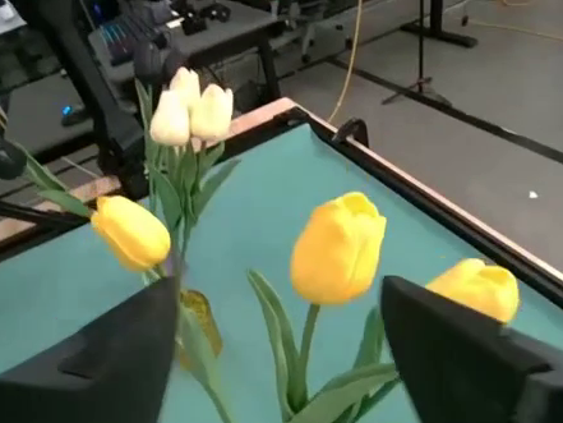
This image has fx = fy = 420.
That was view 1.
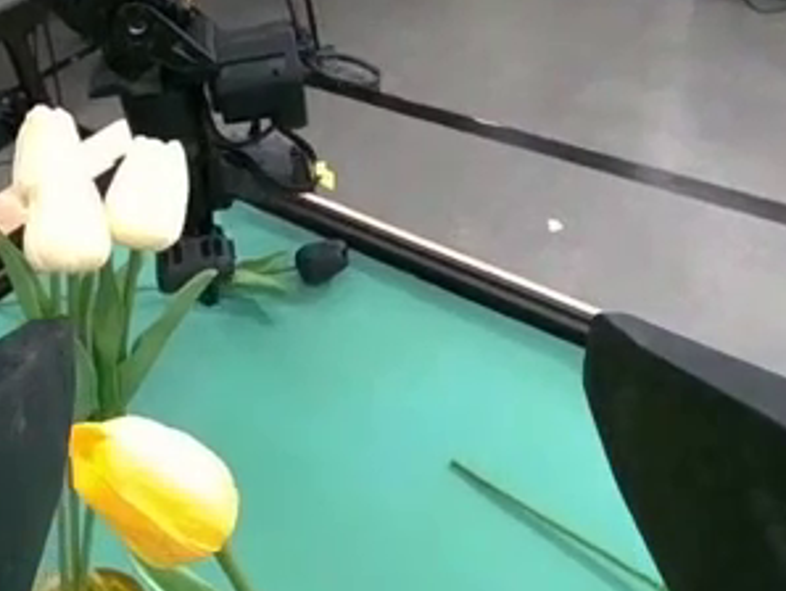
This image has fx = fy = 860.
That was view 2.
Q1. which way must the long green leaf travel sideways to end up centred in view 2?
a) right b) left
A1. a

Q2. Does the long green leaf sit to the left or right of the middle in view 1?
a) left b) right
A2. a

